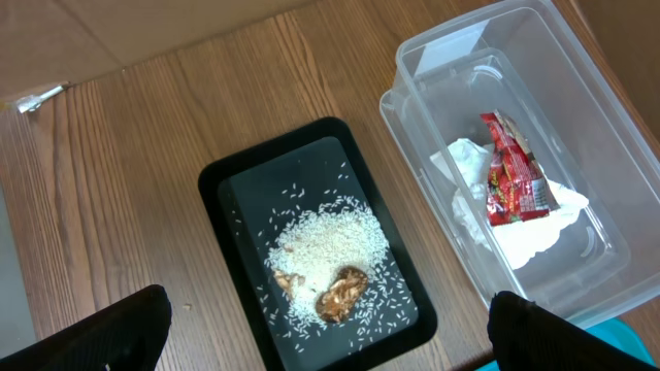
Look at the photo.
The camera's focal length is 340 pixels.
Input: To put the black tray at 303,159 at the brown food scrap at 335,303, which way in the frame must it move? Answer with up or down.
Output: Down.
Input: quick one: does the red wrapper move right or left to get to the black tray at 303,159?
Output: Left.
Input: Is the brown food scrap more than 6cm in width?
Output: No.
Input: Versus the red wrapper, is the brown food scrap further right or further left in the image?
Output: Left.
